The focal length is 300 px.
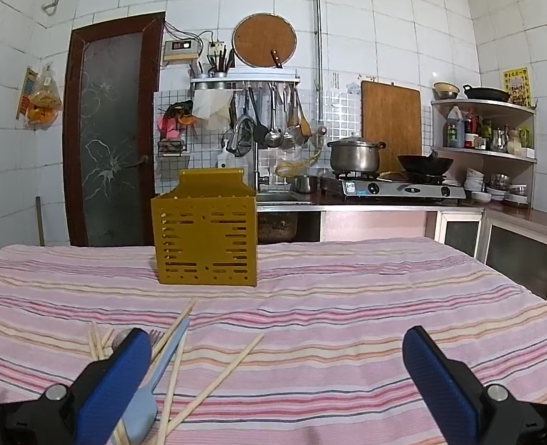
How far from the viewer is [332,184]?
1431 mm

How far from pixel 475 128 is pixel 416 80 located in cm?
51.0

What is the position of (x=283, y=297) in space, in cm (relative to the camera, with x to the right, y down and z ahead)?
(1.4, 9.8, 39.2)

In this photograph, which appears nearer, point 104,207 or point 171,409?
point 171,409

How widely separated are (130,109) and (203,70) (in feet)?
1.609

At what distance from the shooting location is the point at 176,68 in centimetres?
153.9

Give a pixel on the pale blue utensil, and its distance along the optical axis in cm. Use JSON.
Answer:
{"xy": [142, 412], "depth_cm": 18.1}

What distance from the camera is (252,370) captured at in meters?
0.247

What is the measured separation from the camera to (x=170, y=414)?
0.188 m

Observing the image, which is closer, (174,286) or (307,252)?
(174,286)

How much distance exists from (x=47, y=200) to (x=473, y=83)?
10.342 feet

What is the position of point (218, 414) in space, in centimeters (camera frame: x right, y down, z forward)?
(-4.2, 14.3, 19.3)

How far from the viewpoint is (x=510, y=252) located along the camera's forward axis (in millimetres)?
1160

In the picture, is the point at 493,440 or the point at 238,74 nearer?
the point at 493,440

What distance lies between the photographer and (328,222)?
124.6cm

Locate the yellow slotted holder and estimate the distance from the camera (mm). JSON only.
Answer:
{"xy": [204, 241], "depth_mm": 429}

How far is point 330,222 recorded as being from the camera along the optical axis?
124.9cm

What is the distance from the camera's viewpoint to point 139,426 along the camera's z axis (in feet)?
0.547

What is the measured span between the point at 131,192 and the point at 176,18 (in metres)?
1.108
